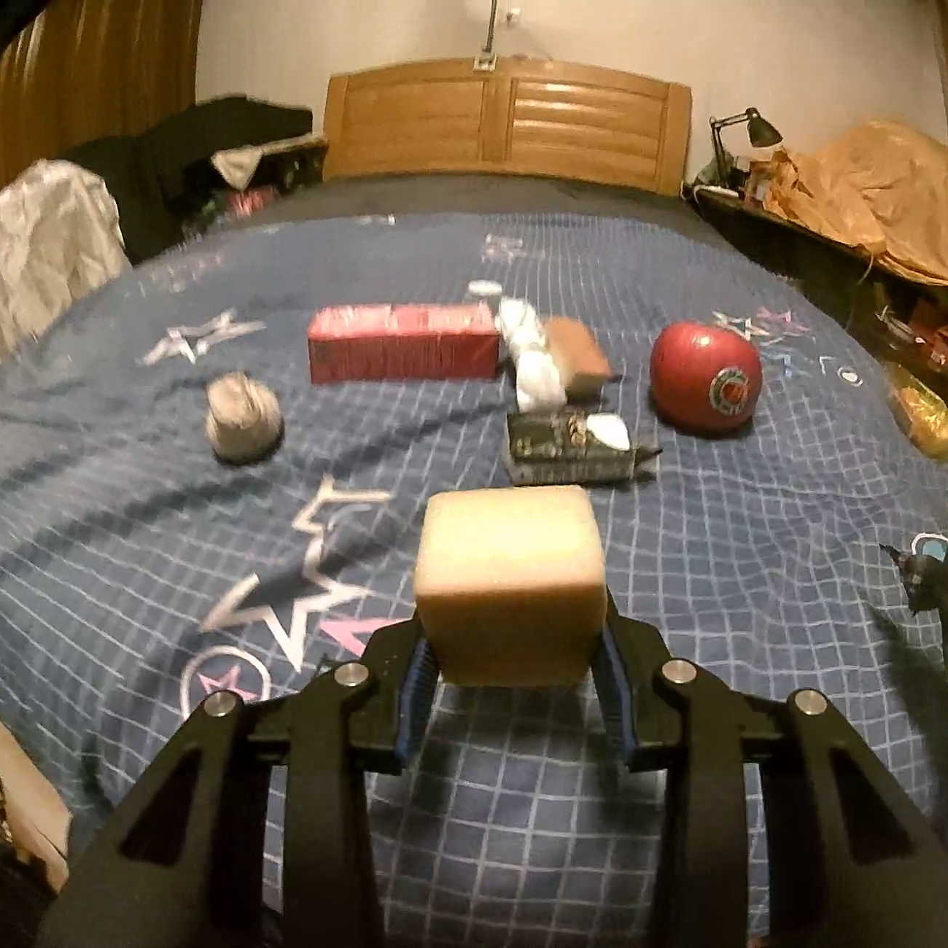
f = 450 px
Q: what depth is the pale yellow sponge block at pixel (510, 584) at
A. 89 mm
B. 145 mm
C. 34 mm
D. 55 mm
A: A. 89 mm
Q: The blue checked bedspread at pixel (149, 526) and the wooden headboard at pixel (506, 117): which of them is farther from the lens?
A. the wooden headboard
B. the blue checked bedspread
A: A. the wooden headboard
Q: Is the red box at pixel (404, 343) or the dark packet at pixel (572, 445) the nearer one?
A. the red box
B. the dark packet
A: B. the dark packet
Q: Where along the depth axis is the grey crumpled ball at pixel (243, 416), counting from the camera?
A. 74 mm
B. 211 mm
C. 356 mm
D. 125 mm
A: B. 211 mm
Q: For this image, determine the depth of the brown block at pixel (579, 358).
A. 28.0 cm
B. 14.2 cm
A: A. 28.0 cm
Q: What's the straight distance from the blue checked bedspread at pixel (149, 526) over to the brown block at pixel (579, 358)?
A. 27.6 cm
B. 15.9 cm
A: A. 27.6 cm
